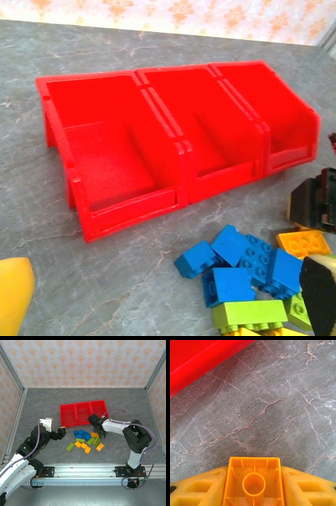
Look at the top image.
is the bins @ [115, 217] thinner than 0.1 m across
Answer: No.
